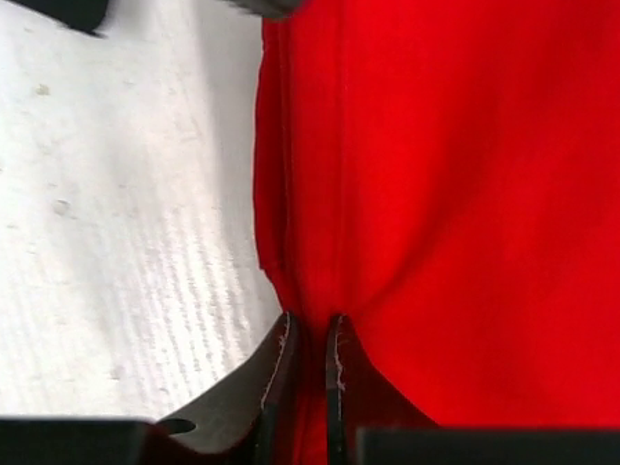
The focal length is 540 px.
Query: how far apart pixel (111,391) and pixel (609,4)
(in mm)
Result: 178 mm.
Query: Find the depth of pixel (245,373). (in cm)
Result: 9.9 cm.
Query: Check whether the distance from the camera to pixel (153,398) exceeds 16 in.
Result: No.
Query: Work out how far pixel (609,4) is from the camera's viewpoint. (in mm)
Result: 134 mm.
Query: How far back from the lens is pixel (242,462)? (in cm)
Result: 6.9 cm.
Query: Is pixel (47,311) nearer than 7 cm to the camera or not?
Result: No.
